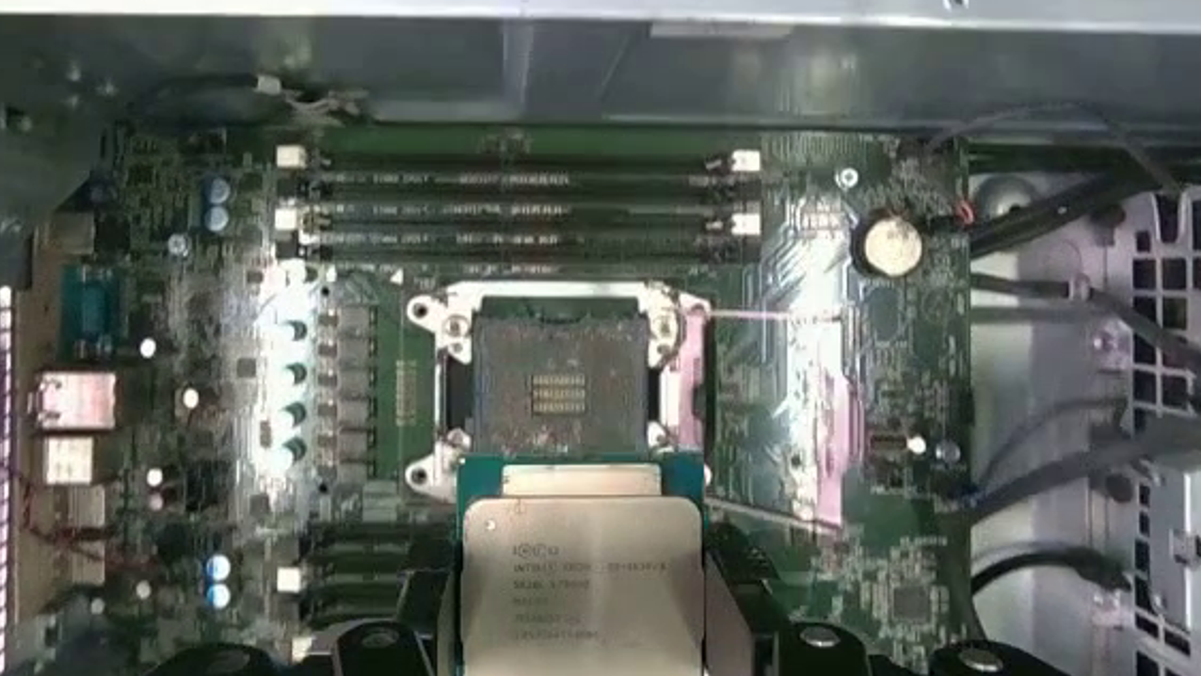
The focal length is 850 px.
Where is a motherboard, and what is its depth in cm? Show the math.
Position in the image: (312, 314)
Edges: (37, 389), (967, 397)
Span in pixels = √((967 − 37)² + (397 − 389)²) = 930 px
Actual span ≈ 30.3 cm
Depth = focal length × actual span ÷ span in pixels = 850 × 30.3 ÷ 930 = 27.7 cm
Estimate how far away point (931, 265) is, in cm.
29.4
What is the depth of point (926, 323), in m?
0.293
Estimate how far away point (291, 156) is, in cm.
27.1
